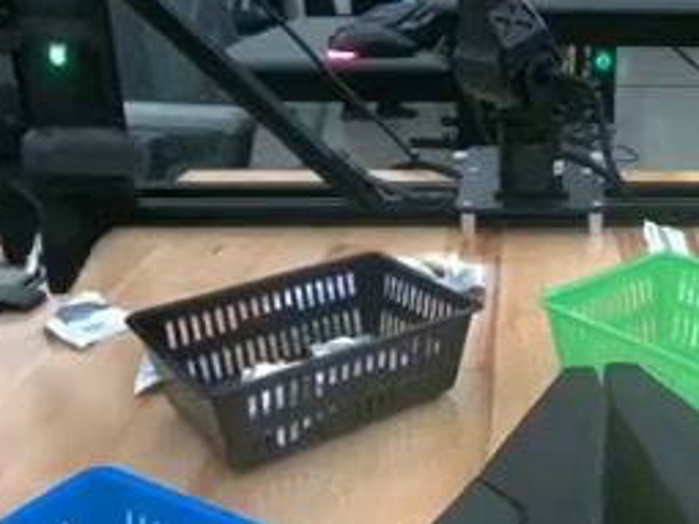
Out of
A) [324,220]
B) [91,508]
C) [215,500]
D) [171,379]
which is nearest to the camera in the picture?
[91,508]

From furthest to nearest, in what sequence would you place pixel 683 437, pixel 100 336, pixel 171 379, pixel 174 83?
1. pixel 174 83
2. pixel 100 336
3. pixel 171 379
4. pixel 683 437

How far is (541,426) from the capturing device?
0.083 metres

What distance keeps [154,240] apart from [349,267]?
0.289 m

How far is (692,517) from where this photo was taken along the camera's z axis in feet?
0.216

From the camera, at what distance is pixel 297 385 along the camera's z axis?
17.25 inches

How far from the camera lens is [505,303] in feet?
1.980

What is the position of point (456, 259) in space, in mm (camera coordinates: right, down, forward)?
(85, -2, 691)

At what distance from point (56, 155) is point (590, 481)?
48.1 cm

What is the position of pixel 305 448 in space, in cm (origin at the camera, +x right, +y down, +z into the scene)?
(-1.9, 9.2, 45.5)

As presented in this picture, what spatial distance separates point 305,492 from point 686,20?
1057mm

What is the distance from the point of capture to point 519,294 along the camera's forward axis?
61.7 centimetres

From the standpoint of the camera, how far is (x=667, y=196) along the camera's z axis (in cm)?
77.7

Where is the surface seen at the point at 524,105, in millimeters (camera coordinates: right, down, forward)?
(143, -127, 711)

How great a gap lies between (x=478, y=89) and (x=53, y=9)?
322 millimetres

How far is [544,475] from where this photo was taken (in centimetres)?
7.3

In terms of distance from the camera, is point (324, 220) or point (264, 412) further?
point (324, 220)

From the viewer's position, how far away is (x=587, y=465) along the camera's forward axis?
74mm

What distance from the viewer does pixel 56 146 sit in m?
0.515

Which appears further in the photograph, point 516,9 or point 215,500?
point 516,9

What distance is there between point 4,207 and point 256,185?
29.5 centimetres

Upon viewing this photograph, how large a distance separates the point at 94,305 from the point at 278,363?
18.4cm

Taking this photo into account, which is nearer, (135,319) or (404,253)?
(135,319)
